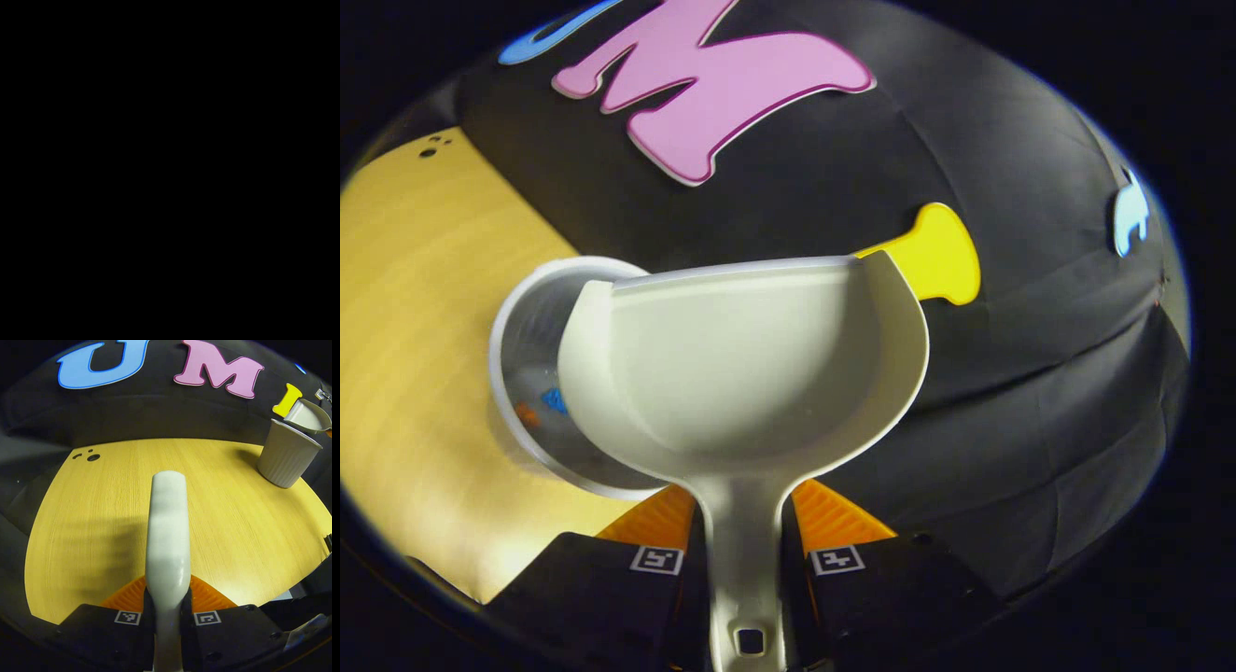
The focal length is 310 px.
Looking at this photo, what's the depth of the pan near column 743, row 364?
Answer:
~15.8 cm
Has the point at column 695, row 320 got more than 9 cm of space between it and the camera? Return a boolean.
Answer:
true
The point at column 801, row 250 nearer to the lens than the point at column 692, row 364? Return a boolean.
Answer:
false
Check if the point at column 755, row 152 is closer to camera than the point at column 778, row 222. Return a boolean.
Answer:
true
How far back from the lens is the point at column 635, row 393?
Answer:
~15.1 cm
